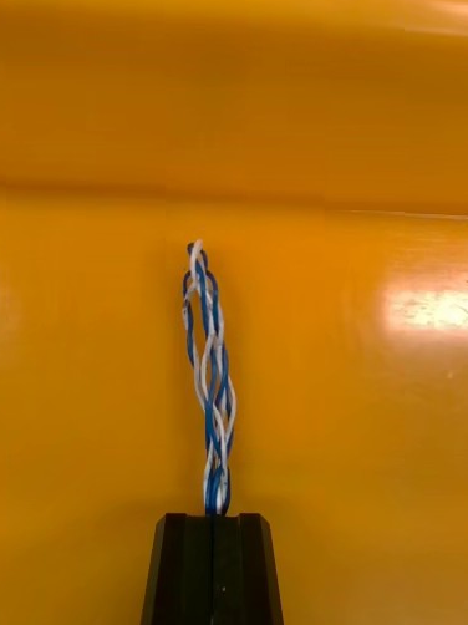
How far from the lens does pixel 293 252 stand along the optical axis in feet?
0.388

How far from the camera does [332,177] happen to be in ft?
0.327

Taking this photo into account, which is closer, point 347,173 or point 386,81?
point 386,81

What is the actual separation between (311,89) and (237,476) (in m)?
0.084

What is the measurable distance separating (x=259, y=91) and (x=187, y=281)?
0.054 meters

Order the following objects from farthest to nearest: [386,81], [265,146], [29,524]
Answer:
[29,524], [265,146], [386,81]

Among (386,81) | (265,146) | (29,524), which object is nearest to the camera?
(386,81)

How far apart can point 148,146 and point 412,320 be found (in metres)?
0.076

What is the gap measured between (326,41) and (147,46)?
0.86 inches

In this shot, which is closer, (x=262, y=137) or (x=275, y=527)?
(x=262, y=137)

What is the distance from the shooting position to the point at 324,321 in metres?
0.119

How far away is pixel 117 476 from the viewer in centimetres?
11.1

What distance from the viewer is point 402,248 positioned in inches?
4.80

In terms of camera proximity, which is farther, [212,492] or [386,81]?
[212,492]

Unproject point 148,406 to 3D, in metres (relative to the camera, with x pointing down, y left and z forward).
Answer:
(0.021, 0.020, 0.113)

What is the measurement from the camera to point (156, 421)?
0.370 ft

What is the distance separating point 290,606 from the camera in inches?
4.54

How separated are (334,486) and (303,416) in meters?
0.018

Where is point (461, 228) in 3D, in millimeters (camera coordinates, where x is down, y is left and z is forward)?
(-21, -57, 124)

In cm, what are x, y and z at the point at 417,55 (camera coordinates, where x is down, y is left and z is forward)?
(-3.2, -2.3, 6.0)

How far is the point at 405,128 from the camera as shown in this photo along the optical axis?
3.11 inches

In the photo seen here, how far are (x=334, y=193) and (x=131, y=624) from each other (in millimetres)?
106

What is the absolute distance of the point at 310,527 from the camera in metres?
0.117
